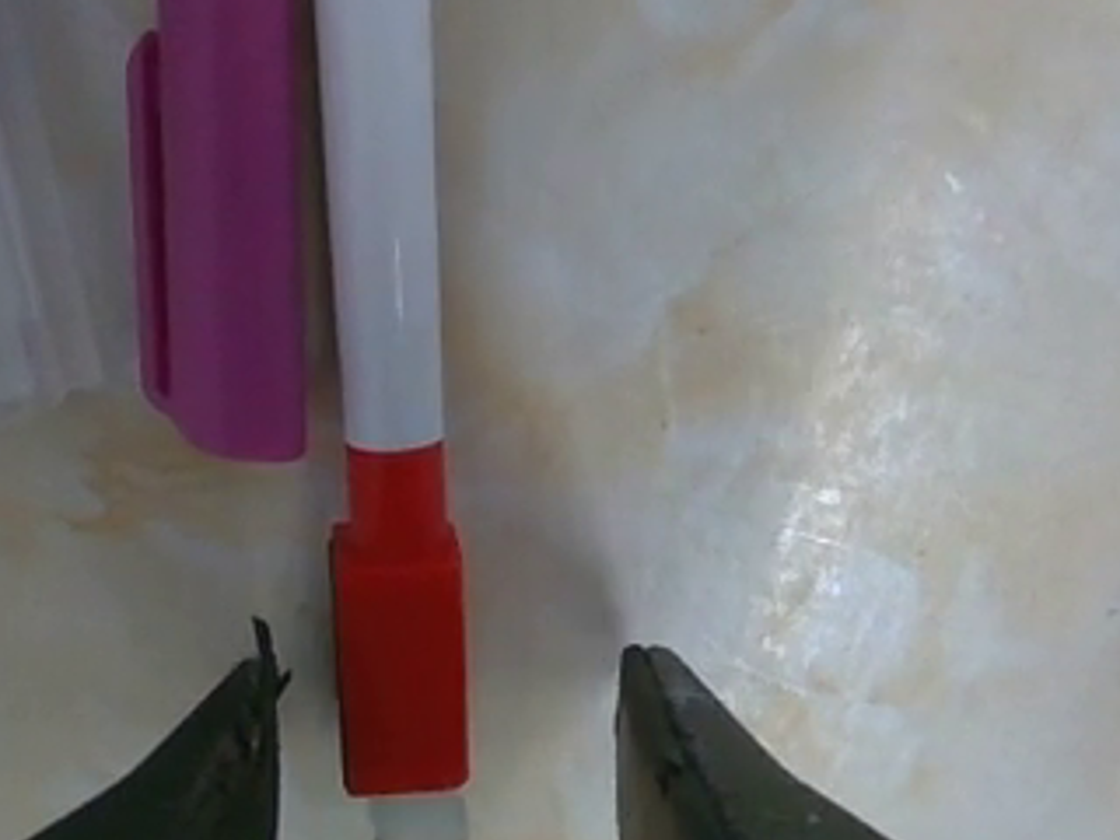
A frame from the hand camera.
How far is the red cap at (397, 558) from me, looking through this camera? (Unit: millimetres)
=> ~137 mm
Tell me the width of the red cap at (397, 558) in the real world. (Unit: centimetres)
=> ~1.1 cm
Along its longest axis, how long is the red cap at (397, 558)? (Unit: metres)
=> ~0.033 m
